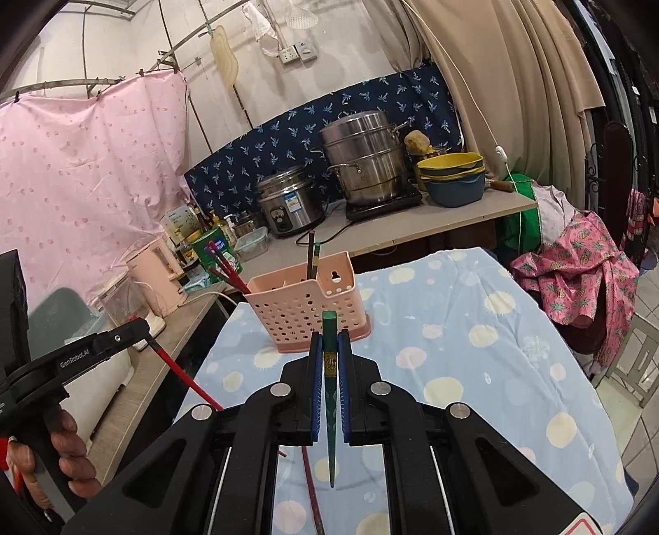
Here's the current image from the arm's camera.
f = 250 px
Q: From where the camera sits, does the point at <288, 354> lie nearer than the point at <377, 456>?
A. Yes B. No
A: B.
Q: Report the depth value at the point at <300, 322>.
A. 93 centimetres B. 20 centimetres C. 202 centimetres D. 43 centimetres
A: D.
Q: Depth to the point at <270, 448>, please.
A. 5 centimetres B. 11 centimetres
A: A.
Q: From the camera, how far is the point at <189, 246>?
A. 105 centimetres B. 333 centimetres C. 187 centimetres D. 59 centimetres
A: A.
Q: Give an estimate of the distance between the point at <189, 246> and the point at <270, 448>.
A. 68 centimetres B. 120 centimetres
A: B.
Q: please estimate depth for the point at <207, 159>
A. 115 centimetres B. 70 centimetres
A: A.
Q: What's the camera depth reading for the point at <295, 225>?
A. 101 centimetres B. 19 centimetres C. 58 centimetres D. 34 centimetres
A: A.
